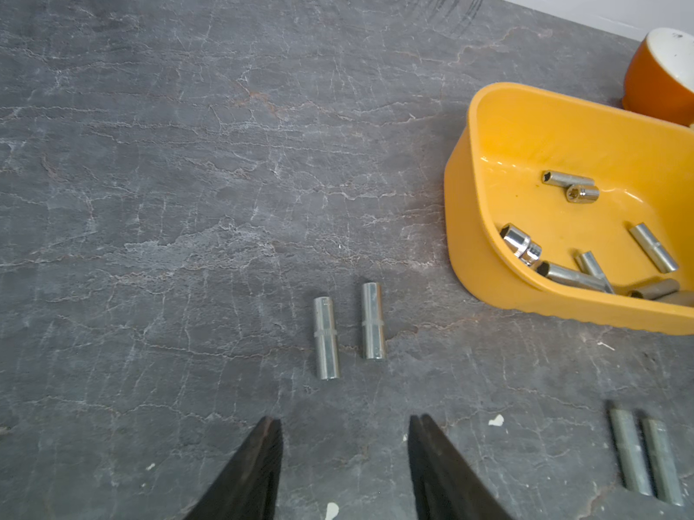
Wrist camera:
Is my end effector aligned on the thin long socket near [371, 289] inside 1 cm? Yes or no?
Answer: no
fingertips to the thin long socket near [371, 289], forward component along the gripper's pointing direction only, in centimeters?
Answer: around 10.7 cm
